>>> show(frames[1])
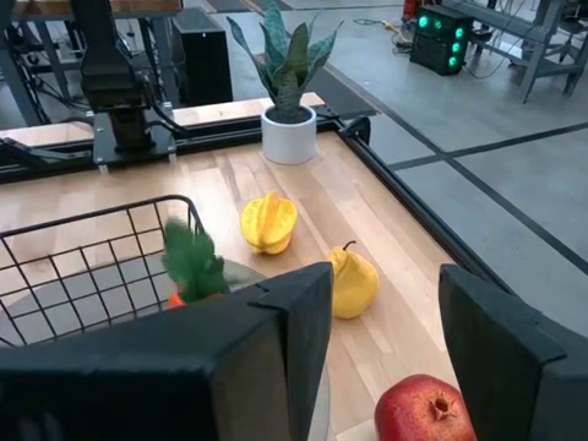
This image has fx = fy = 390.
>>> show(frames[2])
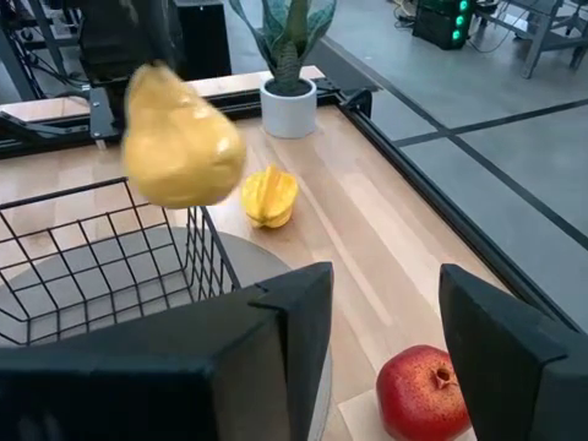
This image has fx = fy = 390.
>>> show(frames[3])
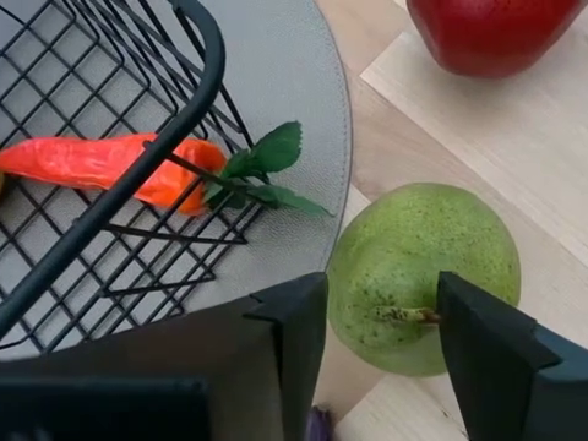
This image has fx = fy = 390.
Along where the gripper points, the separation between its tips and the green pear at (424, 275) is 0.009 metres.
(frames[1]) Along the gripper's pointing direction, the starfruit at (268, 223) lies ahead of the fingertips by 0.367 metres.
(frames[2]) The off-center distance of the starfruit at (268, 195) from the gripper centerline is 0.106 metres to the left.
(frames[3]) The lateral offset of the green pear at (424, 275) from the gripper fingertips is 0.014 metres to the right.
